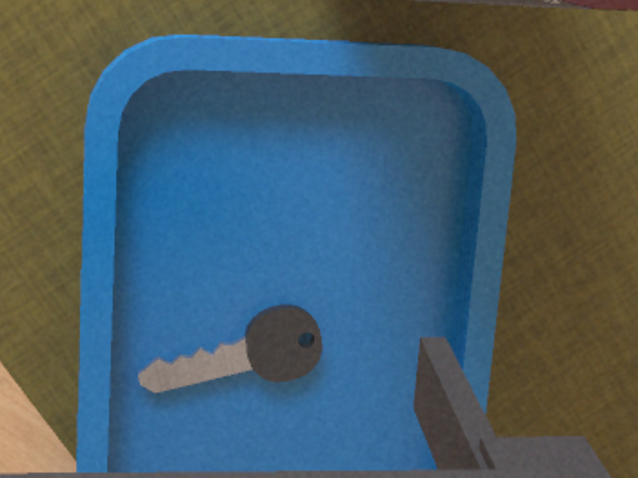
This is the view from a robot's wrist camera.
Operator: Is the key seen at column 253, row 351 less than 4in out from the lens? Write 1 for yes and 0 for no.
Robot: 0
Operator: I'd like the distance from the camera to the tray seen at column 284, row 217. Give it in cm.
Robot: I'd say 22.7cm.
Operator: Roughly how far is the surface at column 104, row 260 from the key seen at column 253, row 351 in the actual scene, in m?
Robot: The distance is about 0.043m.
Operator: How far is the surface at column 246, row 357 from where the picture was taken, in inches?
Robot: Roughly 9.1in.
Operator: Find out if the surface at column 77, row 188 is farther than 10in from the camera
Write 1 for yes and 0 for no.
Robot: 0
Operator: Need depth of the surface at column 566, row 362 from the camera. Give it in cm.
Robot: Roughly 25.8cm.
